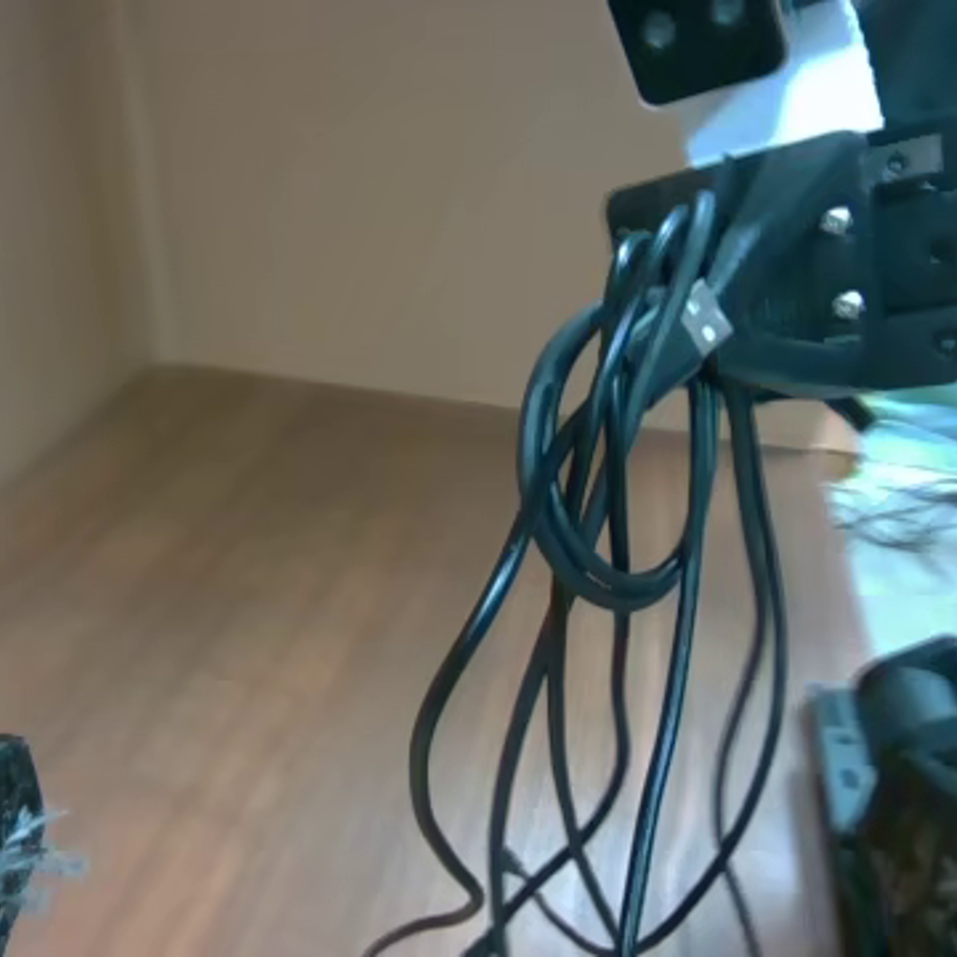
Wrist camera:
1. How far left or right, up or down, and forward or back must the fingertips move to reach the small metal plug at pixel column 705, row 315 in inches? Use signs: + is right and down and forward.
(2.2, -0.8, 4.7)
